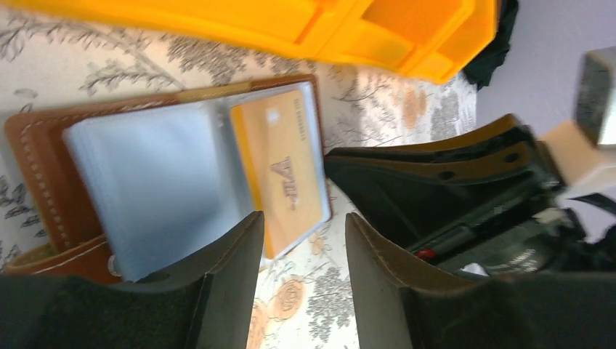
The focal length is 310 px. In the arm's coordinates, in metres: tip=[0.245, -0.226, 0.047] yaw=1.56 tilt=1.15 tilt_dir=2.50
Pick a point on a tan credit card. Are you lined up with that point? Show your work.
Tan credit card: at (268, 119)
Going straight down, the gripper lands at: (247, 209)
Error right in the picture ~ 0.002 m
Error up in the picture ~ 0.049 m
Picture right, in the arm's axes = (cos(yaw), sin(yaw)) = (cos(1.56), sin(1.56)) = (0.011, 1.000)
Picture up, in the arm's axes = (-sin(yaw), cos(yaw)) = (-1.000, 0.011)
Move = error right * picture right + error up * picture up = 0.002 * (0.011, 1.000) + 0.049 * (-1.000, 0.011) = (-0.049, 0.003) m
Goal = tip + move = (0.245, -0.226) + (-0.049, 0.003) = (0.196, -0.223) m
Distance to move = sqrt((-0.049)**2 + 0.003**2) = 0.049 m
Lined up (within 0.02 m)? 0.049 >= 0.02, so no
